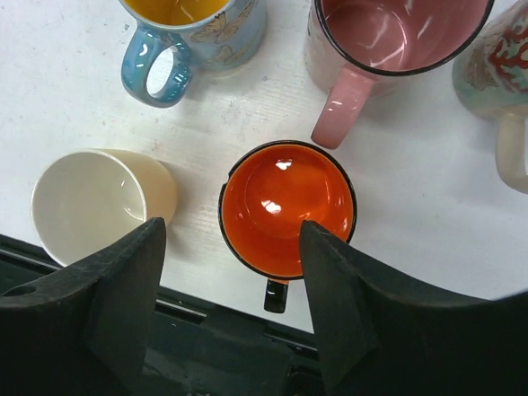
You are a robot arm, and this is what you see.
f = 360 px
(1) In top-left-origin pixel coordinates, is the y of the pink mug near [402, 21] minus the y of the orange-lined black mug near [287, 204] positive or negative?
Solution: Negative.
(2) Which side of the image centre has room free of the cream mug near [98, 204], right or left?
Solution: Right.
(3) If you rotated the image a half turn, which side of the orange-lined black mug near [287, 204] would the cream mug near [98, 204] be on, right or left?
Solution: Right.
(4) To close up the packing gap between the gripper and the orange-lined black mug near [287, 204], which direction should the orange-lined black mug near [287, 204] be pushed, as seen from the camera, right or left?
Solution: Left.
(5) If the photo were read like a map with north at the top, which of the orange-lined black mug near [287, 204] or the pink mug near [402, 21] would be further north?
Solution: The pink mug.
(6) To set a cup down as far from the pink mug near [402, 21] as possible, which side of the image should it go on, left or right?
Solution: Left.
